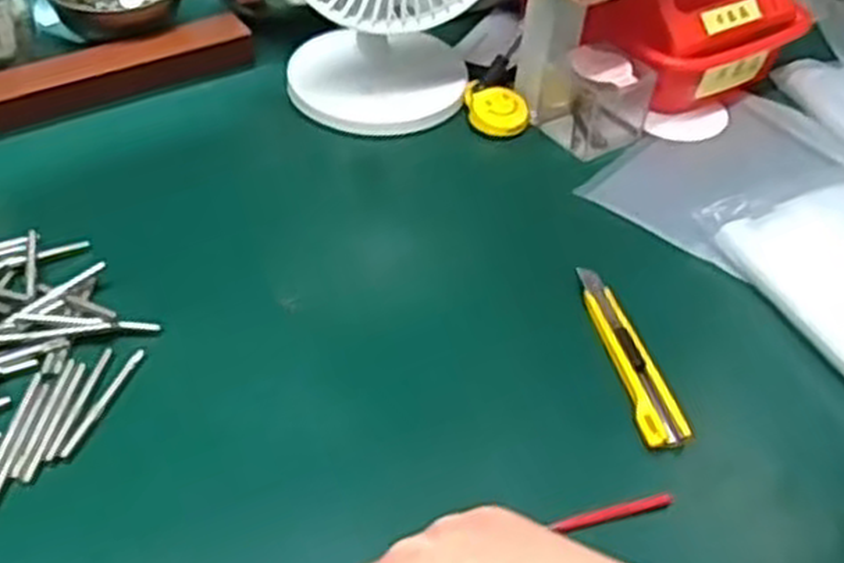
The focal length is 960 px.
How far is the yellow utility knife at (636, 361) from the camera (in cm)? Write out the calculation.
Edges: (580, 267), (672, 449)
Physical size across the line of sight ≈ 11.3 cm
Size in the image = √((672 − 580)² + (449 − 267)²) = 204 px
Distance = focal length × physical size / size in the image = 960 × 11.3 / 204 = 53.2 cm
